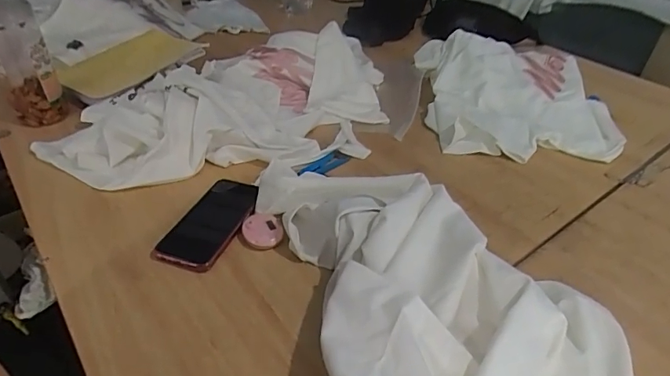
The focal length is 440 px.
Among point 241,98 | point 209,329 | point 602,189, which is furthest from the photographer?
point 241,98

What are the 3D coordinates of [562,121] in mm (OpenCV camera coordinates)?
(390, -115, 764)

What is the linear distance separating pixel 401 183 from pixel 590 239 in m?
0.265

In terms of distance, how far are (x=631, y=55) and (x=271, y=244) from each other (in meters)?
1.706

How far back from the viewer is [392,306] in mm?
428

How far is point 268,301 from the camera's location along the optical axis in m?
0.500

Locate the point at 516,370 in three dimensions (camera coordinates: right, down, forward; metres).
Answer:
(0.167, 0.168, 0.408)

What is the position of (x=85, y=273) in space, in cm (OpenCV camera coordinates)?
(-29.1, 10.0, 51.8)

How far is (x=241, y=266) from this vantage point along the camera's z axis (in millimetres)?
542

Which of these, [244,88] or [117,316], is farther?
[244,88]

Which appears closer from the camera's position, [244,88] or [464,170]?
[464,170]

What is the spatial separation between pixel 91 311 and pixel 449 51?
761mm

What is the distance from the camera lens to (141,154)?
27.54 inches

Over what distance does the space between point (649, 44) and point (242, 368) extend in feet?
6.030

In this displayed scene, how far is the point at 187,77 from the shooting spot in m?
0.768

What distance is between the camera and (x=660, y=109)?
0.886 m

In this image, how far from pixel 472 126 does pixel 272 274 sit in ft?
1.406

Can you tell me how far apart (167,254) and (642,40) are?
1.801m

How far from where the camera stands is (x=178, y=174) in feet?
2.188

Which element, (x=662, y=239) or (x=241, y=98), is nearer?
(x=662, y=239)

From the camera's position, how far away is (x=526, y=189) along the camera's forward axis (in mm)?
664

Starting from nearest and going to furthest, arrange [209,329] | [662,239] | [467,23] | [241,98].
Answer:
1. [209,329]
2. [662,239]
3. [241,98]
4. [467,23]

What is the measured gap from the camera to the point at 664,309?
1.651 feet
